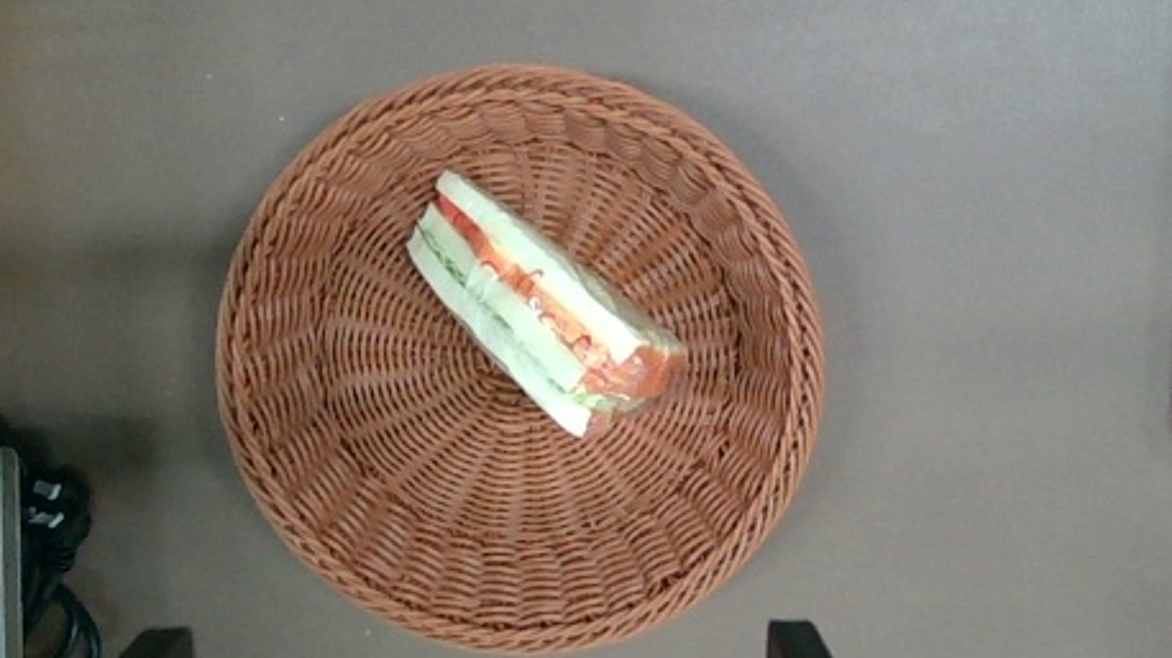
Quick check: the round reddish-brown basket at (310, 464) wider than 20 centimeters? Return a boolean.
True
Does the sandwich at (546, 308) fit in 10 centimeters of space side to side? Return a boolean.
True
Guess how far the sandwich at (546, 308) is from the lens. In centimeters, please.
Close to 42.1 centimeters.
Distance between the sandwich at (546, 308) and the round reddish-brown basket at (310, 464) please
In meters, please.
Approximately 0.180 meters.
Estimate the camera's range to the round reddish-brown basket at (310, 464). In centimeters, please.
51.2 centimeters from the camera.
